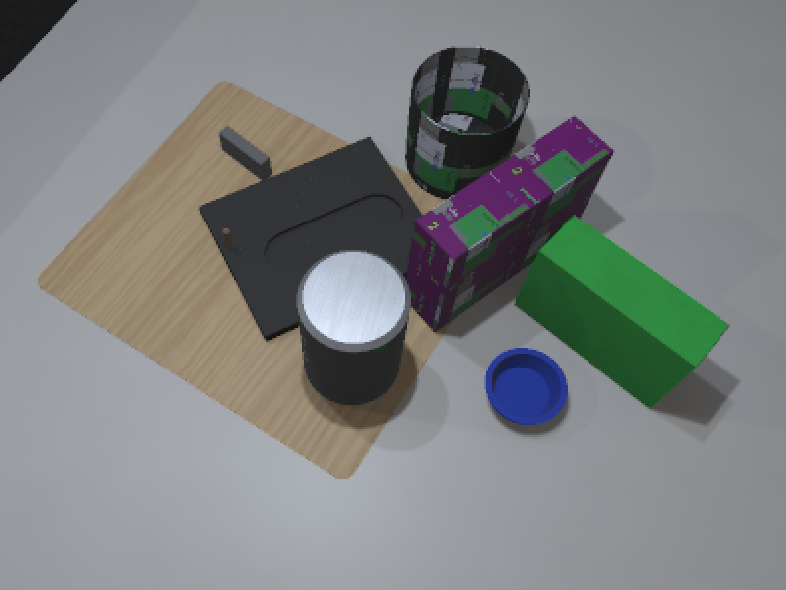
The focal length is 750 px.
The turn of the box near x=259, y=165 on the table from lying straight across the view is 40°.
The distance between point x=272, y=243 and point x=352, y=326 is 17.6 centimeters.
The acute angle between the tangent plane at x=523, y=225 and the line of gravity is 1°.
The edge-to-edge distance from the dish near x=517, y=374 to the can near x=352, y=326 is 6.4 centimeters.
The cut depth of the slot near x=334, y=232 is 0.4 centimeters.
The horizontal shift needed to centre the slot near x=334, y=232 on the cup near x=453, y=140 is 13.5 centimeters.
